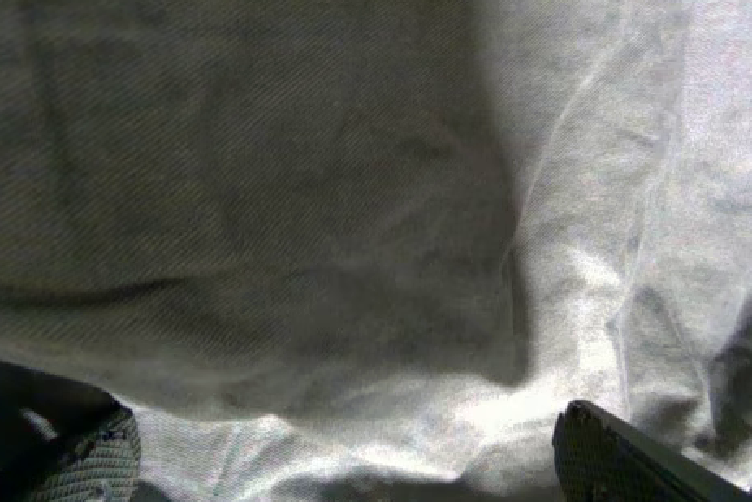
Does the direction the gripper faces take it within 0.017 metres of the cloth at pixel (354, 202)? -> no
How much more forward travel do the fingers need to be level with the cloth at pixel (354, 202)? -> 0.025 metres
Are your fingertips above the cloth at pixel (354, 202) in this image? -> no
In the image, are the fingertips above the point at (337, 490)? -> yes
